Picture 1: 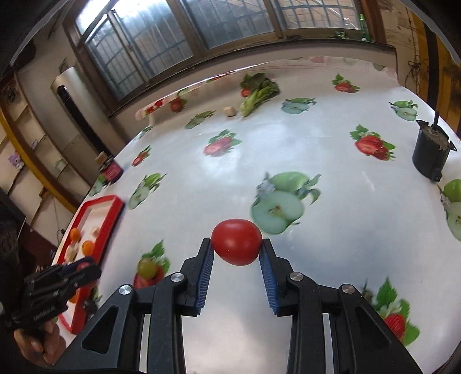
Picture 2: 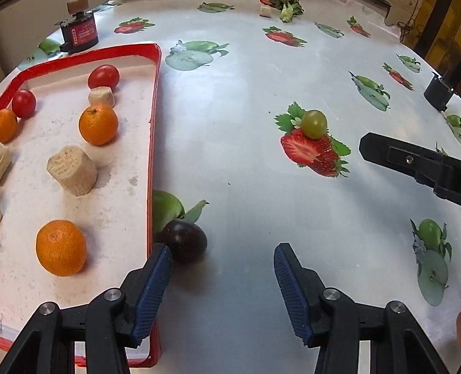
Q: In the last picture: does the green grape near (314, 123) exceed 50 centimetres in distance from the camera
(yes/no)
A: no
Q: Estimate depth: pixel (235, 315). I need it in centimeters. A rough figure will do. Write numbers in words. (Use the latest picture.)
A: thirteen centimetres
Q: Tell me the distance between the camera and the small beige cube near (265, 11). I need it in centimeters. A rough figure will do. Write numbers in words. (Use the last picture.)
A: thirty-nine centimetres
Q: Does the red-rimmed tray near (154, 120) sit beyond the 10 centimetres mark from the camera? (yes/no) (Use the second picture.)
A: yes
